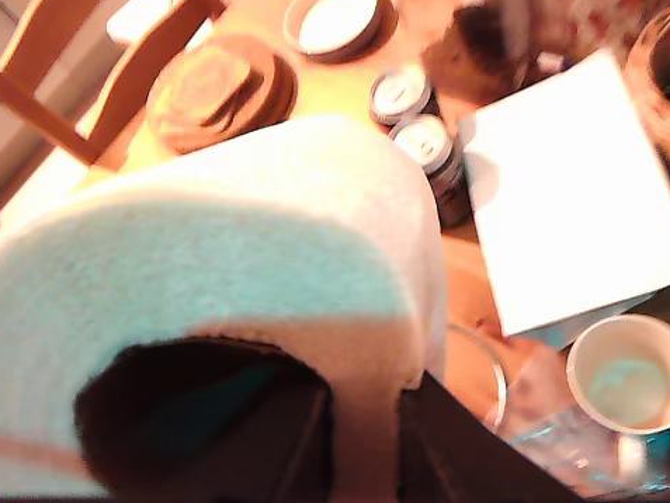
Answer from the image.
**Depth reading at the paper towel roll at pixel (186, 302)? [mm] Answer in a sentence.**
Its depth is about 109 mm.

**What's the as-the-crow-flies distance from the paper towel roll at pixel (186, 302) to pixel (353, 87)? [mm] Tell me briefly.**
About 690 mm apart.

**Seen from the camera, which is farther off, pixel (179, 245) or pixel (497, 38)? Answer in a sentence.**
I think pixel (497, 38).

